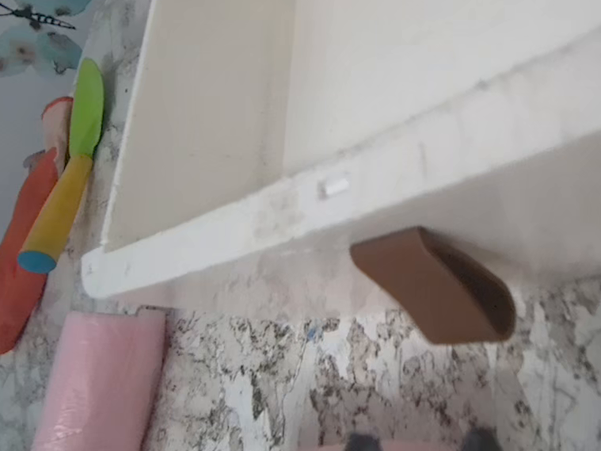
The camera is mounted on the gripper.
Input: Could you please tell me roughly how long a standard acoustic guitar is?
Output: A standard full-size acoustic guitar is roughly one metre long.
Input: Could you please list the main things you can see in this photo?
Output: White drawer with brown handle, green-and-yellow utensil, orange-red item, pink item
Input: Estimate the real-world distance between the green toy shovel seen at x=86, y=110 and the point seen at x=12, y=311.
Output: Approximately 167 mm
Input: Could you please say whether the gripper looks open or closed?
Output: The gripper can't be seen clearly enough to tell, as only a little of what may be it shows at the bottom edge.
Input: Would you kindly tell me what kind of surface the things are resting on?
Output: A mottled grey and white surface
